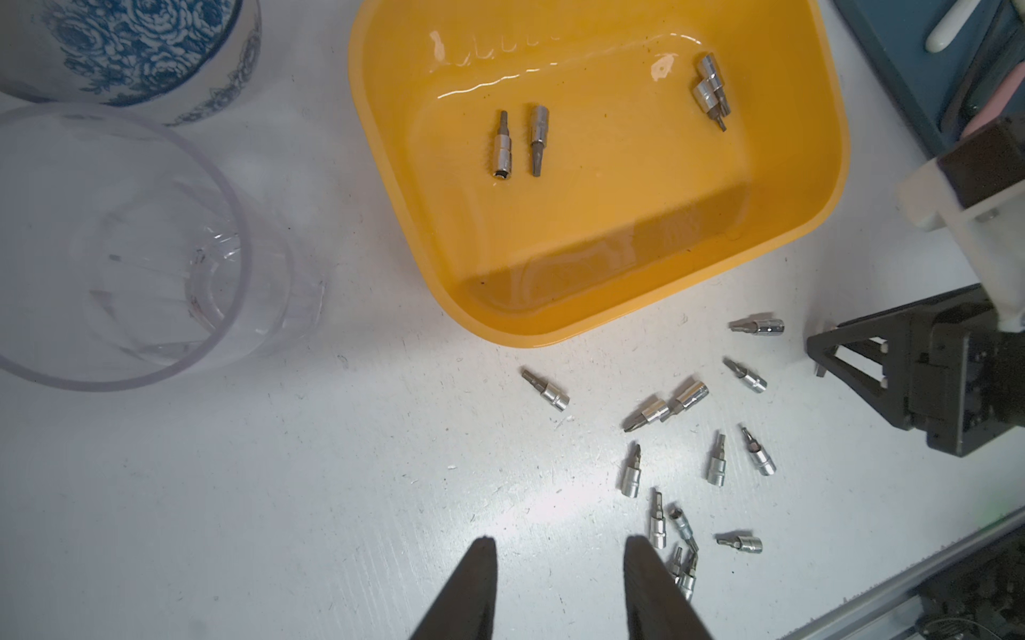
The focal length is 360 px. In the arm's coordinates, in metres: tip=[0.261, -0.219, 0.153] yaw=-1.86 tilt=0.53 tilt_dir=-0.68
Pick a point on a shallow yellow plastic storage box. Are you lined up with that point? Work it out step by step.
Shallow yellow plastic storage box: at (660, 198)
Spot straight below the gripper: (482, 421)
Error right in the image ~ 0.124 m
Error up in the image ~ 0.141 m
Image right, in the arm's axes = (cos(yaw), sin(yaw)) = (cos(-1.86), sin(-1.86)) = (-0.285, -0.958)
Image up, in the arm's axes = (-sin(yaw), cos(yaw)) = (0.958, -0.285)
Move = error right * image right + error up * image up = 0.124 * (-0.285, -0.958) + 0.141 * (0.958, -0.285) = (0.100, -0.159) m
Target = tip + move = (0.261, -0.219) + (0.100, -0.159) = (0.361, -0.378) m
Length of the move = sqrt(0.100**2 + (-0.159)**2) = 0.188 m
Lined up (within 0.02 m)? 0.188 >= 0.02, so no
